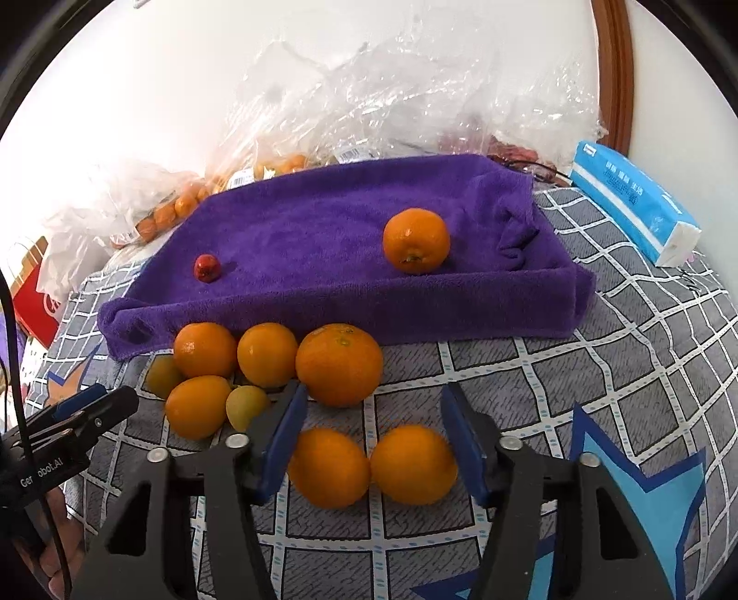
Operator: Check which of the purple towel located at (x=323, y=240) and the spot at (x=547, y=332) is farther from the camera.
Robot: The purple towel located at (x=323, y=240) is the more distant one.
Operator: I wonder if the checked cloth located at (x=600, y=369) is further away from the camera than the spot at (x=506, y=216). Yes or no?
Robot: no
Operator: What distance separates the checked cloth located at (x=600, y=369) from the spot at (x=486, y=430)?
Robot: Estimated: 9.5 cm.
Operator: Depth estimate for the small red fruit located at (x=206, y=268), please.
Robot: The depth is 20.5 cm.
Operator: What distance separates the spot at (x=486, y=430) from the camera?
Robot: Approximately 7.8 cm.
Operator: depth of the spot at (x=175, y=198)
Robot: It's about 34.6 cm away.
